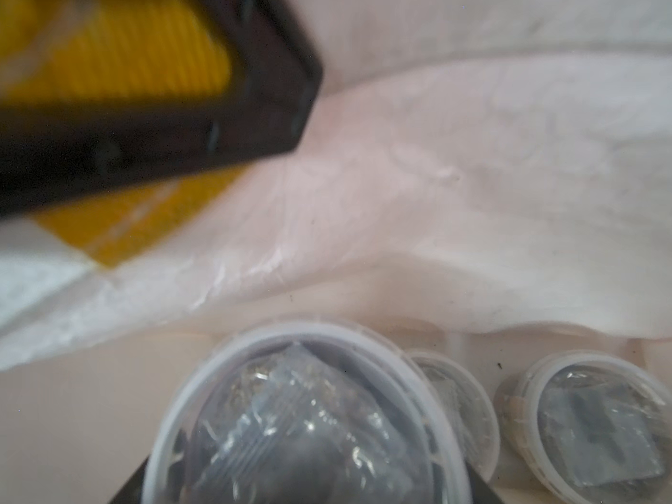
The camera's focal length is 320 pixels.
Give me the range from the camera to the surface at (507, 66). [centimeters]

6.3

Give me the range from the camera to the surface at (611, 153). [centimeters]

7.8

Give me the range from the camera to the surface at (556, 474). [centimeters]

16.9

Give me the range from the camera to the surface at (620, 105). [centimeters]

6.9

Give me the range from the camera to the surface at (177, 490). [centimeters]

6.8

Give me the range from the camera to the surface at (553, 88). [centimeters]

6.7

